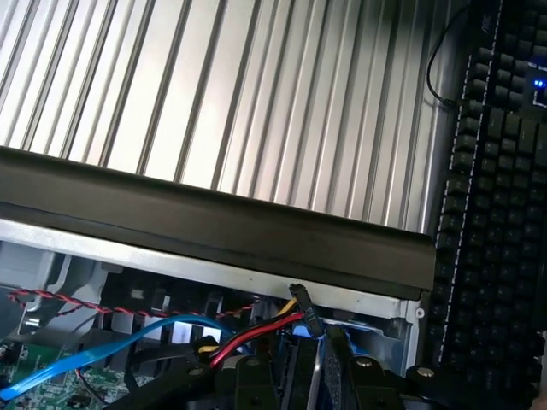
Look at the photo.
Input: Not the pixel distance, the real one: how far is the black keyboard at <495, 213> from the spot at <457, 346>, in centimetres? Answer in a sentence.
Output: In the real scene, the black keyboard at <495, 213> and the spot at <457, 346> are separated by 13.4 cm, point to point.
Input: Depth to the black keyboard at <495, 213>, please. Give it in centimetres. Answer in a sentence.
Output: Seen from the camera, the black keyboard at <495, 213> lies at a depth of 33.1 cm.
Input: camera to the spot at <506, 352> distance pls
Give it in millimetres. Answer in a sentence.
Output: The spot at <506, 352> appears at a camera distance of 314 mm.
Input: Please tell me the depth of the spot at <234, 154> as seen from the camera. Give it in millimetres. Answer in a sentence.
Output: The z-distance from the camera to the spot at <234, 154> is 359 mm.
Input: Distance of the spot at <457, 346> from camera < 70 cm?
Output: yes
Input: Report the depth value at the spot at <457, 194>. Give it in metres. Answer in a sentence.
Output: Along the camera's viewing axis, the spot at <457, 194> is 0.333 m out.
